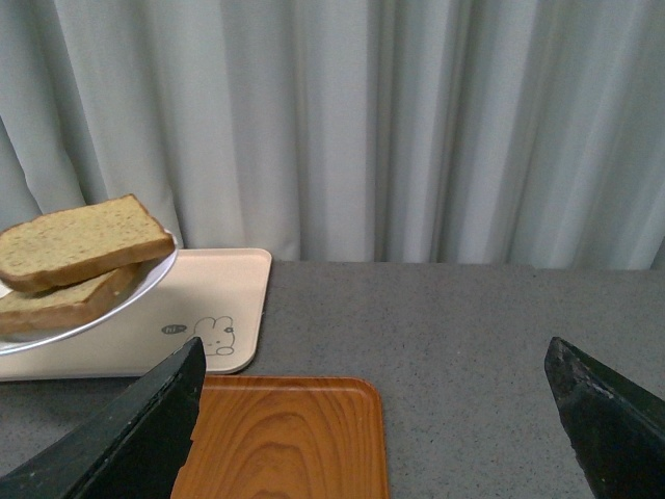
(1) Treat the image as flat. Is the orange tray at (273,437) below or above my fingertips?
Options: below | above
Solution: below
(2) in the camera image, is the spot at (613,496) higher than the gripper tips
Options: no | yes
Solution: no
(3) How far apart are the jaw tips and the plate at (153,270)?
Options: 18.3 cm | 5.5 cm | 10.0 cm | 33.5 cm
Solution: 33.5 cm
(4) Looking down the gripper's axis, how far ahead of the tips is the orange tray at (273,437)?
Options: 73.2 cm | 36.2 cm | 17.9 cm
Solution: 17.9 cm
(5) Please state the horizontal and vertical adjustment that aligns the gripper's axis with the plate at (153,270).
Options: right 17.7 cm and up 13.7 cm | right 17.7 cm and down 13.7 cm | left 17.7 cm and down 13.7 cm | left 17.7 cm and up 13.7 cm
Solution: left 17.7 cm and down 13.7 cm
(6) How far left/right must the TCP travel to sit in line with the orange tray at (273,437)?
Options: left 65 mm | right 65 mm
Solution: left 65 mm
